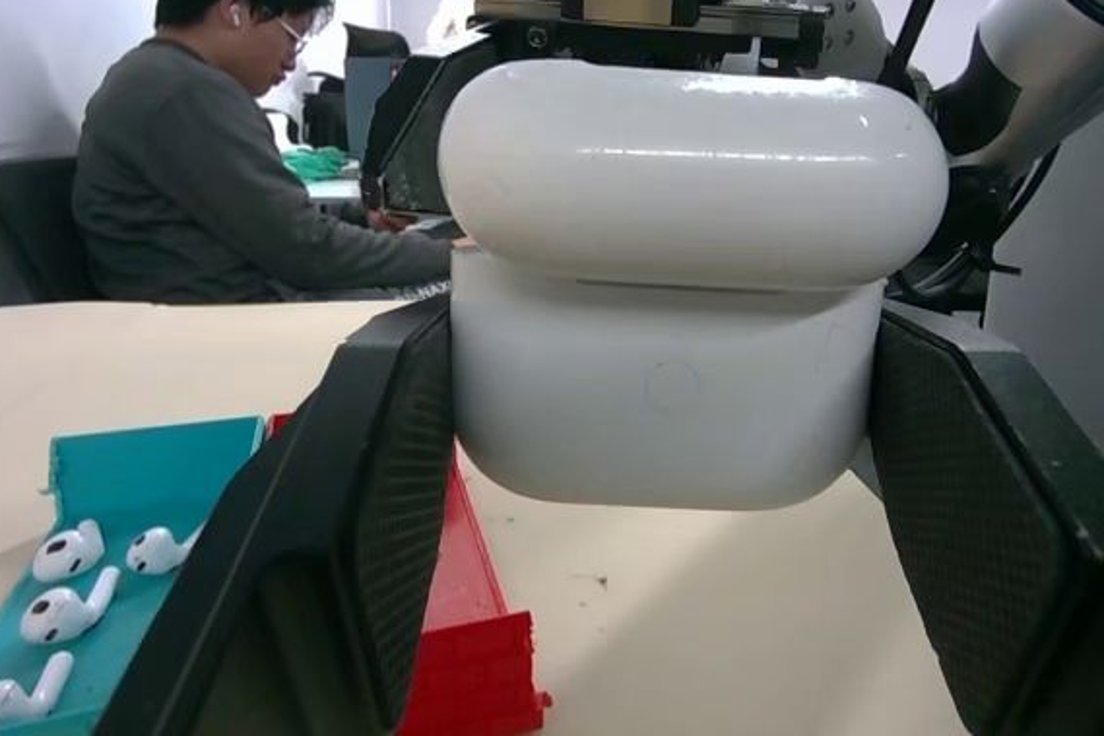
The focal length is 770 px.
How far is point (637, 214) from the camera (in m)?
0.076
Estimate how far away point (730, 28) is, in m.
0.177
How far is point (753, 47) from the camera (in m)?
0.188
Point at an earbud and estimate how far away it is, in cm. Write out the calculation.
Location: (57, 618)
Edge pixels: (64, 588), (82, 633)
Size in the image = sqrt((82 - 64)^2 + (633 - 588)^2) = 48 px
Actual size ≈ 1.7 cm
Distance from the camera = focal length * actual size / size in the image = 770 * 1.7 / 48 = 27.3 cm
